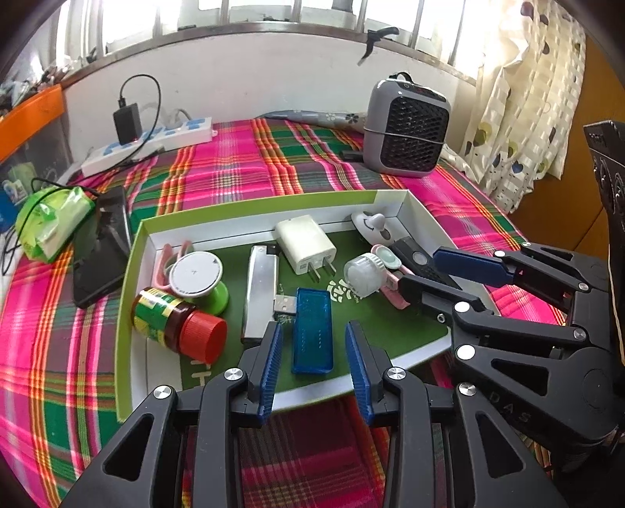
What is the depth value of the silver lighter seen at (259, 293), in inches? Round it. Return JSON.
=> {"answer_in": 6}
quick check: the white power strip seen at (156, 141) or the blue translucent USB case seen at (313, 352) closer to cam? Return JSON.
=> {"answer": "blue translucent USB case"}
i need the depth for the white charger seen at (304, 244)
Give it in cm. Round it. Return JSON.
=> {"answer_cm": 17}
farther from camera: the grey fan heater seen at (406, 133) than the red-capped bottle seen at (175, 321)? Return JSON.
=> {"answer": true}
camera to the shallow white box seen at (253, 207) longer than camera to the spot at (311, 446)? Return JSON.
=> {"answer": true}
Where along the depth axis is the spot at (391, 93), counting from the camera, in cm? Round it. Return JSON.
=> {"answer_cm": 21}
